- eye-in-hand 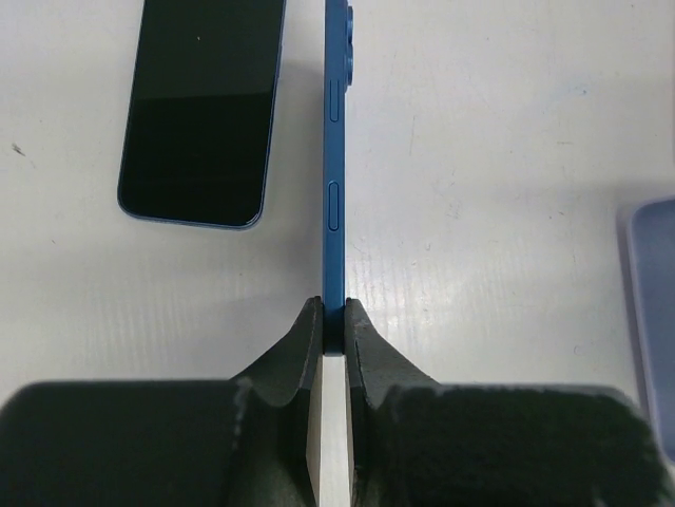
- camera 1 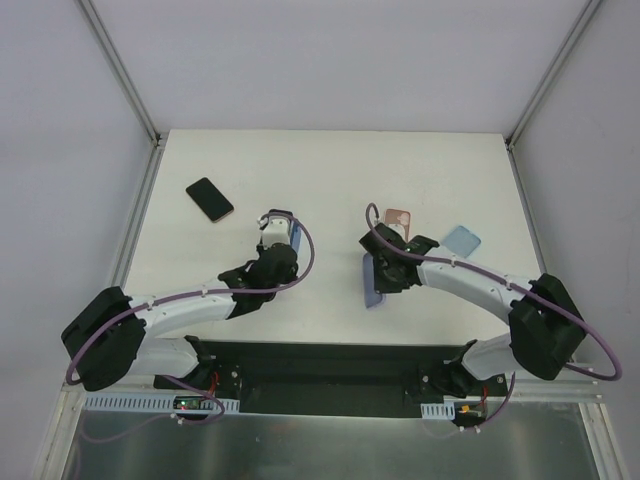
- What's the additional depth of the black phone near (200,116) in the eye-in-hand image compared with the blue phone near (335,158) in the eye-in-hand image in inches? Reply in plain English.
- The depth offset of the black phone near (200,116) in the eye-in-hand image relative to the blue phone near (335,158) in the eye-in-hand image is 2.3 inches.
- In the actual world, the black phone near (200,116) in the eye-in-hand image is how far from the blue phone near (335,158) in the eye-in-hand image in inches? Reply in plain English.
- distance from the black phone near (200,116) in the eye-in-hand image to the blue phone near (335,158) in the eye-in-hand image is roughly 3.8 inches
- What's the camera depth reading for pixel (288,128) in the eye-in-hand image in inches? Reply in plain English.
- Pixel (288,128) in the eye-in-hand image appears at a camera distance of 8.4 inches.
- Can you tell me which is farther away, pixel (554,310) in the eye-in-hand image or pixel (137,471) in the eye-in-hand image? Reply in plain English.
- Between pixel (554,310) in the eye-in-hand image and pixel (137,471) in the eye-in-hand image, the greater distance from the camera belongs to pixel (554,310) in the eye-in-hand image.
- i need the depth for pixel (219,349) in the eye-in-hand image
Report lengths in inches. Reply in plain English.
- Judging by eye, pixel (219,349) in the eye-in-hand image is 7.8 inches from the camera.
